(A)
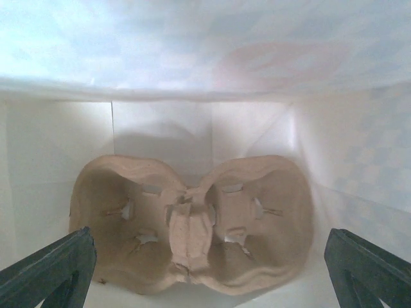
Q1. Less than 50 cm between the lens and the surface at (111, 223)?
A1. Yes.

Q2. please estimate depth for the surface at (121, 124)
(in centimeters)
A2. It's 24.9 cm away.

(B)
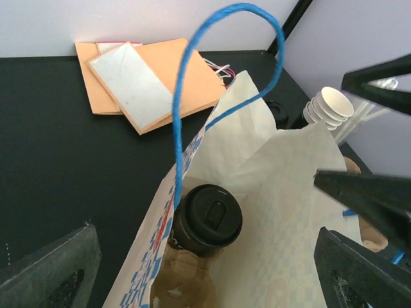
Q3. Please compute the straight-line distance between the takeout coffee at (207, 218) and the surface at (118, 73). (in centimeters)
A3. It comes to 37.8 cm.

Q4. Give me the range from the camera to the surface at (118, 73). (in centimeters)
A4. The surface at (118, 73) sits about 53.1 cm away.

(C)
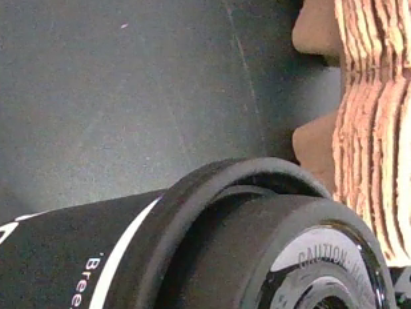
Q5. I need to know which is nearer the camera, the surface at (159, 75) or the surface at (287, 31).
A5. That would be the surface at (159, 75).

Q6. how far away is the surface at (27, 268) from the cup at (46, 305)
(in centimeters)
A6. I'd say 1.9 cm.

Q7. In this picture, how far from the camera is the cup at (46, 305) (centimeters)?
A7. I'd estimate 11.5 cm.

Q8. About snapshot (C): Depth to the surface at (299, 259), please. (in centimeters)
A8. Maybe 10.3 cm.

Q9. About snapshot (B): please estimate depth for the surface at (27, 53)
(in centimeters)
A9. Around 52.7 cm.

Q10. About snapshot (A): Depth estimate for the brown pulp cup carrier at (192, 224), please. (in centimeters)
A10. Roughly 18.1 cm from the viewpoint.

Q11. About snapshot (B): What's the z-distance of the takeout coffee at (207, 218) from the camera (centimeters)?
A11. Somewhere near 32.7 cm.

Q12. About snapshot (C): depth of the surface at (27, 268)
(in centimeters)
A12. Roughly 13.1 cm.

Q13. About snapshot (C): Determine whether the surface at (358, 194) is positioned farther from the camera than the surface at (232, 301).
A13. Yes.

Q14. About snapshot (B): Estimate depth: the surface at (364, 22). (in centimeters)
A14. The depth is 70.6 cm.

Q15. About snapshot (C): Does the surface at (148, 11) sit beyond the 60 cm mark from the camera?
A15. No.

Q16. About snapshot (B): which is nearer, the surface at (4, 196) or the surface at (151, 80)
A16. That's the surface at (4, 196).

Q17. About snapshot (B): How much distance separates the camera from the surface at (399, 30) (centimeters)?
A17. That's 65.0 cm.

